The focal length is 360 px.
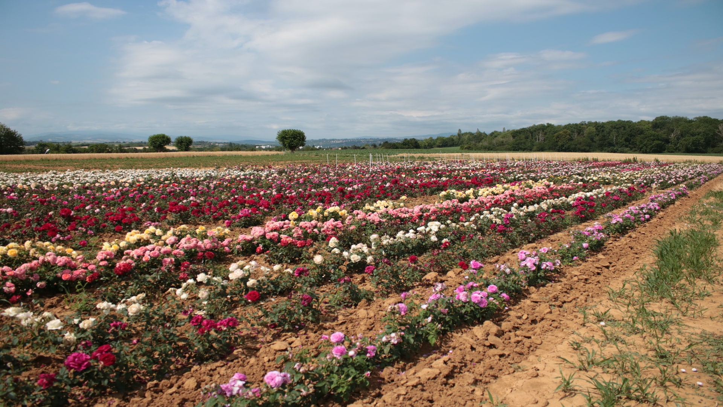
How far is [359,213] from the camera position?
7461 millimetres

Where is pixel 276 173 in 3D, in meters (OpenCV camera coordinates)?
(-4.16, -1.47, 17.75)

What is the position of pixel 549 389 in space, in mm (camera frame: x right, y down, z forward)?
(1565, 1549, 3010)

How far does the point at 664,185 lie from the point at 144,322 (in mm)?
19330

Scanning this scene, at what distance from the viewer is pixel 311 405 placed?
9.20 ft

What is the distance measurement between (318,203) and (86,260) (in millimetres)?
5085

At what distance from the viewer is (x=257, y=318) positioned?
396cm

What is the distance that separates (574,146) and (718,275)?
79.1 meters

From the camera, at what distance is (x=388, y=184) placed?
41.5 ft

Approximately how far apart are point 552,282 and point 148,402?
5.02 meters

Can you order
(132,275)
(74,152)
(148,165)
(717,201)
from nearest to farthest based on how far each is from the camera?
1. (132,275)
2. (717,201)
3. (148,165)
4. (74,152)

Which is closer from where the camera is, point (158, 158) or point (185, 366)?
point (185, 366)

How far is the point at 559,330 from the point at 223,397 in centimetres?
347

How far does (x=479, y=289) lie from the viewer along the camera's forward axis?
437cm

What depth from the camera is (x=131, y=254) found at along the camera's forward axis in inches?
199

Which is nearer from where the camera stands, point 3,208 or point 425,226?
point 425,226

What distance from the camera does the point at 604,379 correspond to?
309 cm

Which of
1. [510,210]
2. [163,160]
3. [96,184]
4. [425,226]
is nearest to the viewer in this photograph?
[425,226]

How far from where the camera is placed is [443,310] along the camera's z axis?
12.1 ft

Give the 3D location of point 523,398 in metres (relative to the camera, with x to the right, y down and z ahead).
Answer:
(1.30, 1.57, 2.91)

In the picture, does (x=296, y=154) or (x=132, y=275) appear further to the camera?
(x=296, y=154)

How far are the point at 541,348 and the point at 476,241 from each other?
262 centimetres

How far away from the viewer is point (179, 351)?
3314 mm
